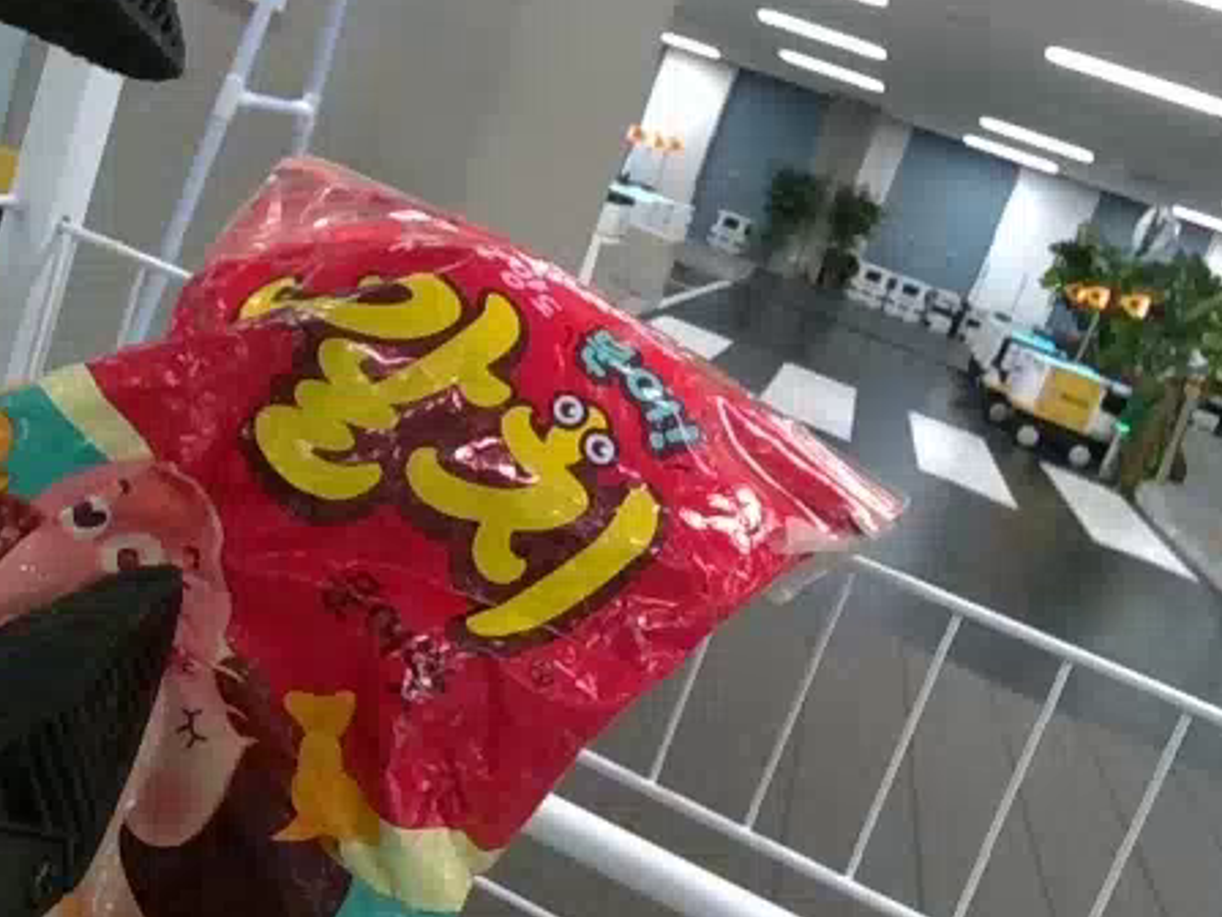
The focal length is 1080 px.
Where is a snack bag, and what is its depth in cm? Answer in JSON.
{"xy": [454, 506], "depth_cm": 18.6}
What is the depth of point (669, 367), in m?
0.22
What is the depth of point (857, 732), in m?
0.81
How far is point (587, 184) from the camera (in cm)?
192.1
